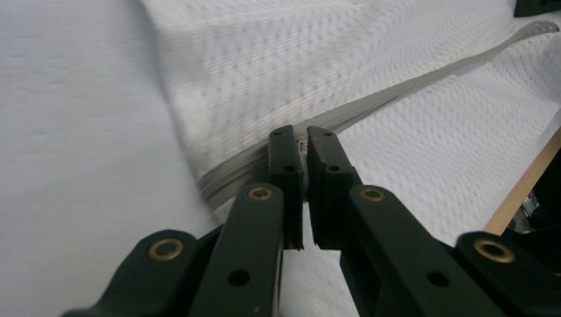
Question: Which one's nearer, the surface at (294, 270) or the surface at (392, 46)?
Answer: the surface at (294, 270)

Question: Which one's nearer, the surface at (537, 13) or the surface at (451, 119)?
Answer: the surface at (451, 119)

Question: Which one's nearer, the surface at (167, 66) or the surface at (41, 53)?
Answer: the surface at (41, 53)

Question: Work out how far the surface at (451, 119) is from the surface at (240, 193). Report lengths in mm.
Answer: 190mm

